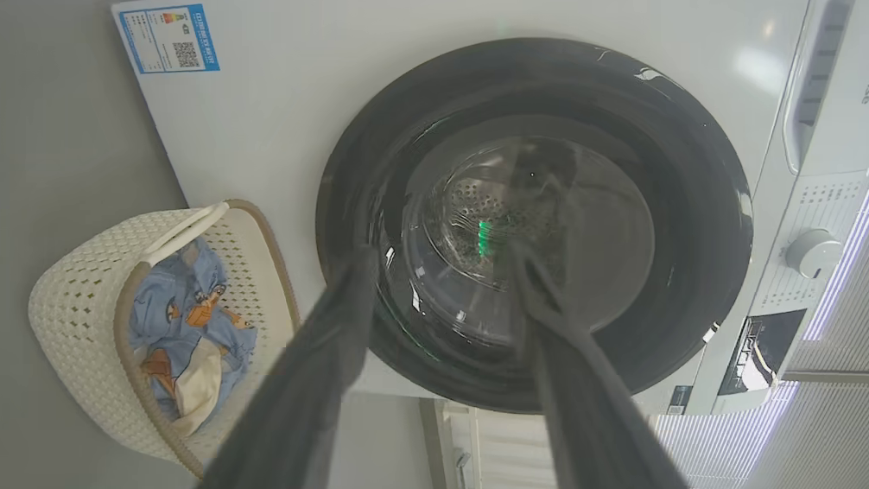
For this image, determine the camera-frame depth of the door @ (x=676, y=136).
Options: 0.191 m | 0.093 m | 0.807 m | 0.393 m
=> 0.393 m
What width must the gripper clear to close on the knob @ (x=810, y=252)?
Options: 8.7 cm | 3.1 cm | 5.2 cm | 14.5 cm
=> 5.2 cm
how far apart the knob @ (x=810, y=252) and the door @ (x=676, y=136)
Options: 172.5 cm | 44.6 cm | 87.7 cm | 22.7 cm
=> 22.7 cm
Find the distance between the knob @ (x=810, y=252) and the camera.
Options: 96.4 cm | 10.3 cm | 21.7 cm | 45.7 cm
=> 45.7 cm
